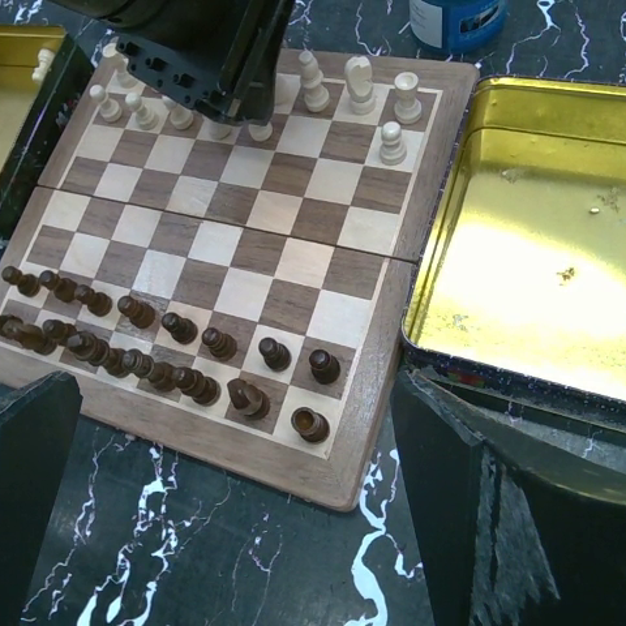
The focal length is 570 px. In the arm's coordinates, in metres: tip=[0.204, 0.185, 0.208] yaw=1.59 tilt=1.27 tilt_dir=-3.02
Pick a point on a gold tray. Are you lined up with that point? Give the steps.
Gold tray: pixel (614, 277)
Where the gripper would land if it went straight down: (338, 464)
Offset right in the image ~ 0.158 m
Offset up in the image ~ 0.097 m
Image right, in the arm's axes = (cos(yaw), sin(yaw)) = (cos(1.59), sin(1.59)) = (-0.019, 1.000)
Image up, in the arm's axes = (-sin(yaw), cos(yaw)) = (-1.000, -0.019)
Move = offset right * image right + offset up * image up = 0.158 * (-0.019, 1.000) + 0.097 * (-1.000, -0.019) = (-0.100, 0.156) m
New position = tip + move = (0.204, 0.185) + (-0.100, 0.156) = (0.104, 0.341) m
Distance to move = sqrt((-0.100)**2 + 0.156**2) = 0.185 m
Lined up (within 0.02 m)? 0.185 >= 0.02, so no
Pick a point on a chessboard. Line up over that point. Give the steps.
Chessboard: pixel (257, 235)
Where the gripper would land if it went straight down: (338, 464)
Offset right in the image ~ -0.042 m
Offset up in the image ~ 0.142 m
Image right, in the arm's axes = (cos(yaw), sin(yaw)) = (cos(1.59), sin(1.59)) = (-0.019, 1.000)
Image up, in the arm's axes = (-sin(yaw), cos(yaw)) = (-1.000, -0.019)
Move = offset right * image right + offset up * image up = -0.042 * (-0.019, 1.000) + 0.142 * (-1.000, -0.019) = (-0.141, -0.045) m
New position = tip + move = (0.204, 0.185) + (-0.141, -0.045) = (0.063, 0.140) m
Distance to move = sqrt((-0.141)**2 + (-0.045)**2) = 0.148 m
Lined up before the move (within 0.02 m)? 0.148 >= 0.02, so no
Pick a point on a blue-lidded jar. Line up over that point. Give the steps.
Blue-lidded jar: pixel (453, 25)
Where the gripper would land if it went straight down: (338, 464)
Offset right in the image ~ 0.094 m
Offset up in the image ~ 0.275 m
Image right, in the arm's axes = (cos(yaw), sin(yaw)) = (cos(1.59), sin(1.59)) = (-0.019, 1.000)
Image up, in the arm's axes = (-sin(yaw), cos(yaw)) = (-1.000, -0.019)
Move = offset right * image right + offset up * image up = 0.094 * (-0.019, 1.000) + 0.275 * (-1.000, -0.019) = (-0.277, 0.089) m
New position = tip + move = (0.204, 0.185) + (-0.277, 0.089) = (-0.073, 0.274) m
Distance to move = sqrt((-0.277)**2 + 0.089**2) = 0.291 m
Lined up before the move (within 0.02 m)? 0.291 >= 0.02, so no
